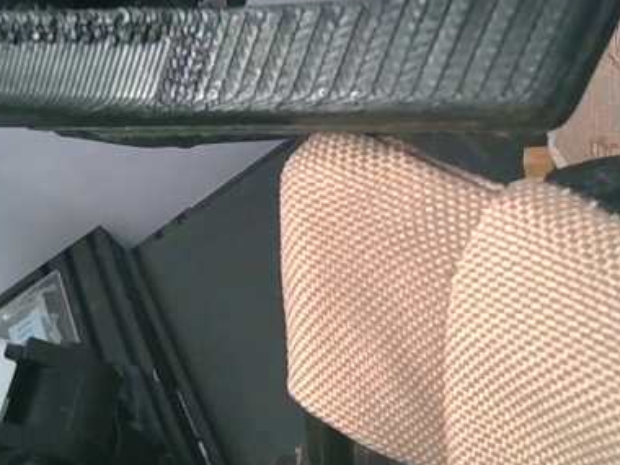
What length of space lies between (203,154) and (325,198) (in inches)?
25.70

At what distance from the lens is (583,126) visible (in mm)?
407

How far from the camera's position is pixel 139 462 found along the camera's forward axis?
42.2cm

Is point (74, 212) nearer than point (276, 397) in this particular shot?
No

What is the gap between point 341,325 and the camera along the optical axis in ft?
0.23

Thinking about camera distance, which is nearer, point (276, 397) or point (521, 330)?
point (521, 330)

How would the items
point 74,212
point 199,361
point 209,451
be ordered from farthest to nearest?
point 74,212 → point 199,361 → point 209,451

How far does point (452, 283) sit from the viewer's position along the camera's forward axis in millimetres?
65

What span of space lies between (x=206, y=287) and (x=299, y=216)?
1.701 feet

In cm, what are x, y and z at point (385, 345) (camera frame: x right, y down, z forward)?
(0.8, 1.2, 6.9)

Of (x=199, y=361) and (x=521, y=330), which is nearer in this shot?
(x=521, y=330)

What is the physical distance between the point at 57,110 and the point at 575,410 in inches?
2.27

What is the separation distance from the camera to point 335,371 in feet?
0.24

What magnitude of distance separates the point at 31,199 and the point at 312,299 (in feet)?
2.10

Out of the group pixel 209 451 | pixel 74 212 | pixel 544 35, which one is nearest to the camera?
pixel 544 35

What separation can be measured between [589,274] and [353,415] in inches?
1.20

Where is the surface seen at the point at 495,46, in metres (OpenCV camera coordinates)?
(0.015, -0.015, 0.052)

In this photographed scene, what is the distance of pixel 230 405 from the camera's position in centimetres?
48.6

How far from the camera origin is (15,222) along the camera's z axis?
2.139 ft

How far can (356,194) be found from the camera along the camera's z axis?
0.07 metres

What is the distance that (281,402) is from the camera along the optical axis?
46.9cm

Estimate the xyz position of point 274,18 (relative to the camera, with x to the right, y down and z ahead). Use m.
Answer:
(-0.003, -0.018, 0.056)

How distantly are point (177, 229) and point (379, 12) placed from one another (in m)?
0.61
